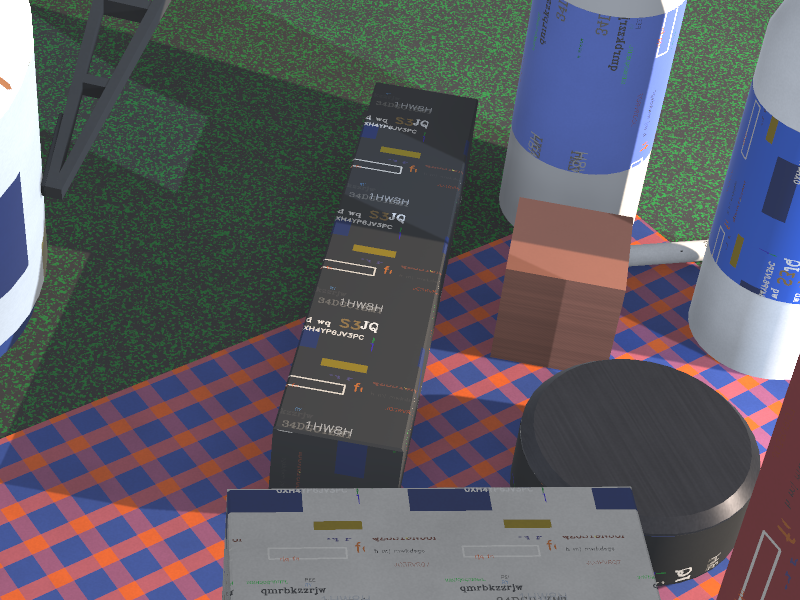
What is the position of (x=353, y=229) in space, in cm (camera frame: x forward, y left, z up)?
(67.6, 1.8, 2.7)

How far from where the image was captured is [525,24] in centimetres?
87.5

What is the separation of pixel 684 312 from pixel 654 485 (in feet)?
0.460

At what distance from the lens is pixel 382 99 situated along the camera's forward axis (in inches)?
29.30

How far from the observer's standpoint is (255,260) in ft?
2.354

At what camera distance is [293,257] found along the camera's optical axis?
28.40 inches

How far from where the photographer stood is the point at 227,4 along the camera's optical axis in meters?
0.862

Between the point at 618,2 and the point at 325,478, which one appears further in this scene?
the point at 618,2

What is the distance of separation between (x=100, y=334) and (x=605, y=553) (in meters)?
0.241

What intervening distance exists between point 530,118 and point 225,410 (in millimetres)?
177

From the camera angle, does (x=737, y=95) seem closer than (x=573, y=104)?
No

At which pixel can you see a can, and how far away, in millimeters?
[648, 452], 605 millimeters

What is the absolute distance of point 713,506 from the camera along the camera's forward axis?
1.931 feet

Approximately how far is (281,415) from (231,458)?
4.4cm

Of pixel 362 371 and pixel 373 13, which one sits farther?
pixel 373 13

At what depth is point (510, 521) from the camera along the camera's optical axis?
1.742ft

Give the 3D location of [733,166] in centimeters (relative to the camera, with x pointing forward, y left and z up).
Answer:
(65.8, -12.6, 5.0)

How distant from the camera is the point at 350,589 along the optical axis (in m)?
0.505
